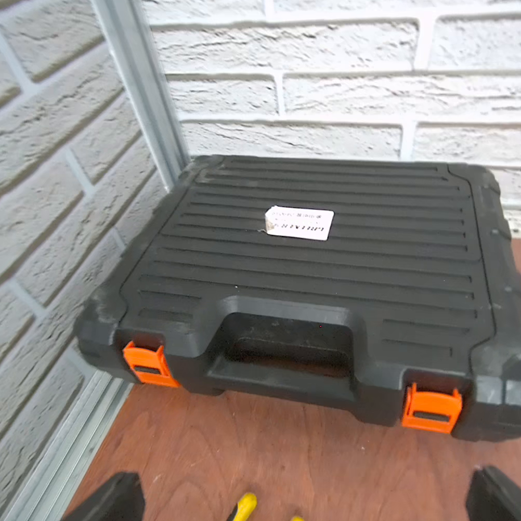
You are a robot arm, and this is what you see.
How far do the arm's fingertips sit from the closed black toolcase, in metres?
approximately 0.199 meters
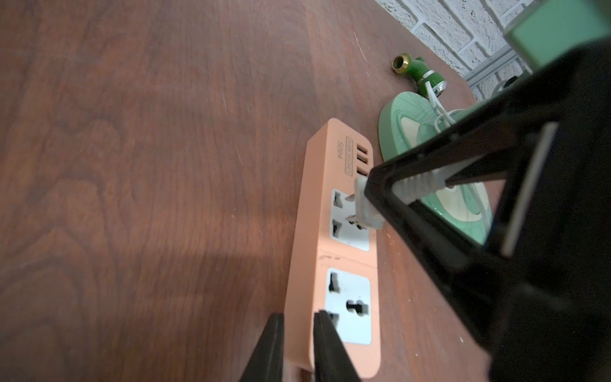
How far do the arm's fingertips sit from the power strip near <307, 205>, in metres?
approximately 0.065 meters
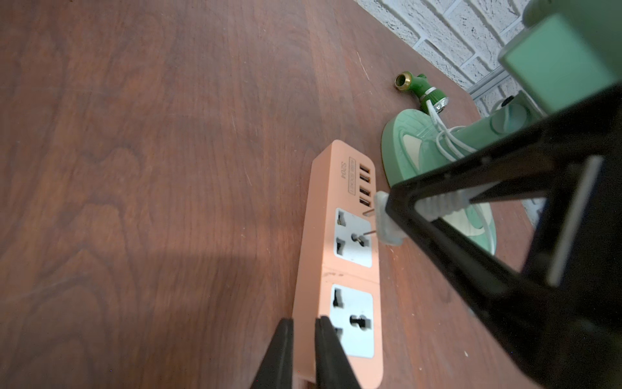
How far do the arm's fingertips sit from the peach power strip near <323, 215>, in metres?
approximately 0.065 meters
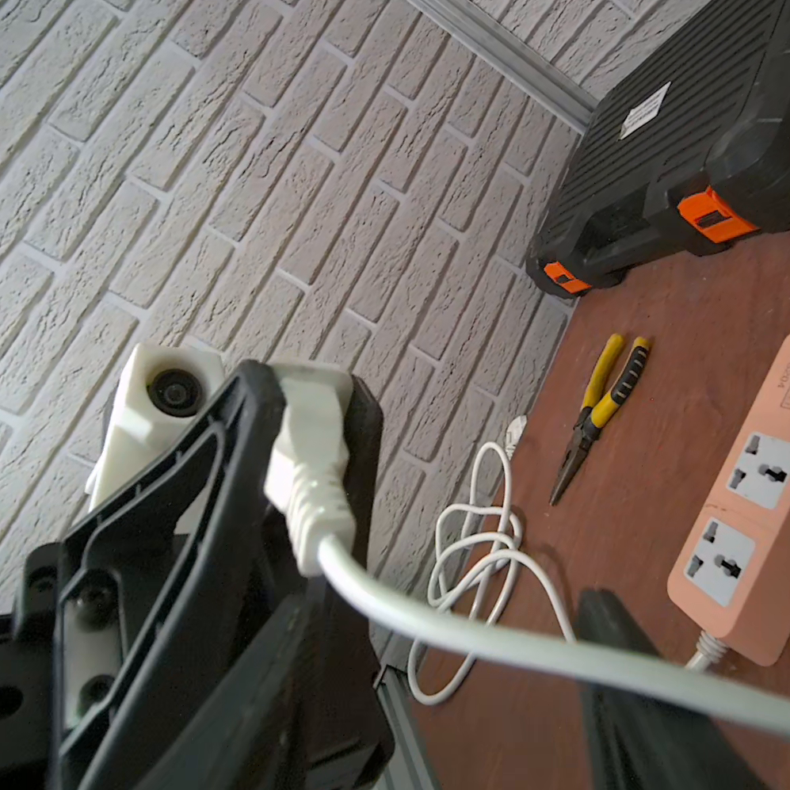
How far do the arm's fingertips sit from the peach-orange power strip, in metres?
approximately 0.233 meters
